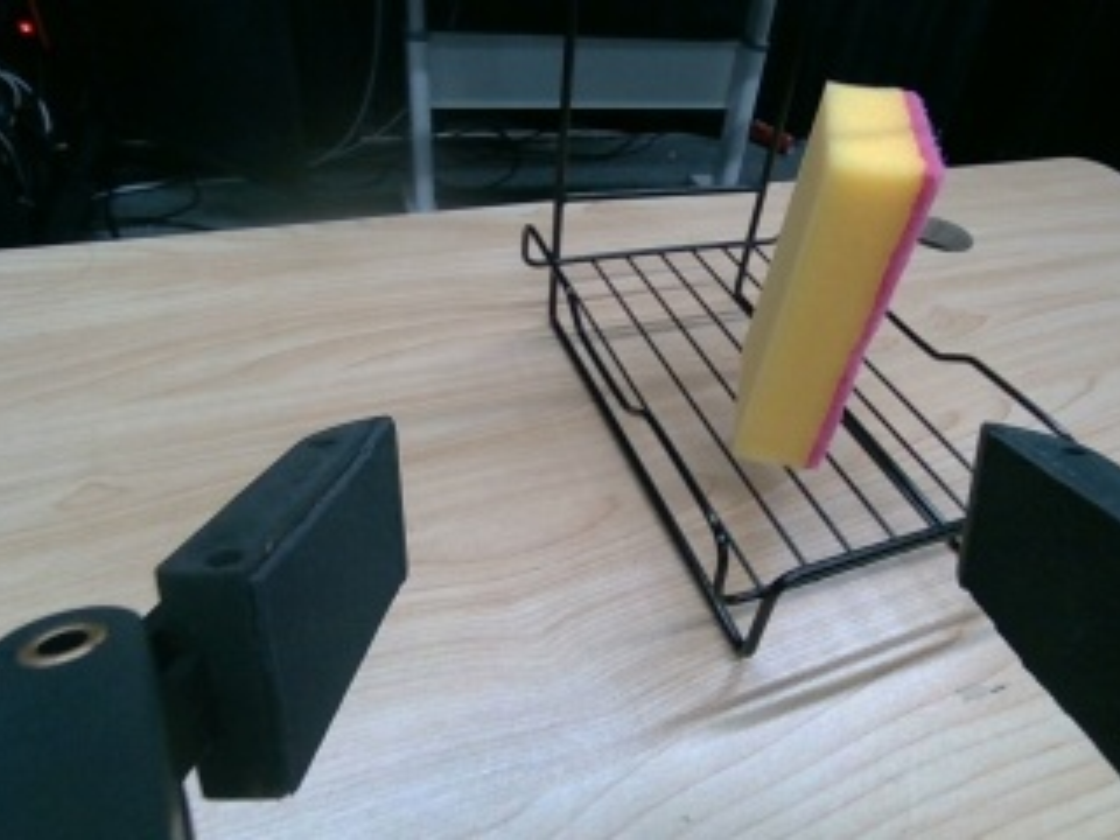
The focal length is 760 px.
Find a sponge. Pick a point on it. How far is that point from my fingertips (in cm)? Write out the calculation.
Where the fingertips would meet: pixel (674, 471), depth ≈ 11.4 cm
Sponge: pixel (869, 180), depth ≈ 19.7 cm
Forward = object depth − fingertip depth = 19.7 − 11.4 = 8.3 cm
Right of the fingertips ≈ 5.8 cm
Down from the fingertips ≈ -7.0 cm
Total distance = √(forward² + right² + down²) = √(8.3² + 5.8² + (-7.0)²) = 12.3 cm
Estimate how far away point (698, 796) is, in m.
0.214
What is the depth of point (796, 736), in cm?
23.0
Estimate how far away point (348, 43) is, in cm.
165.9
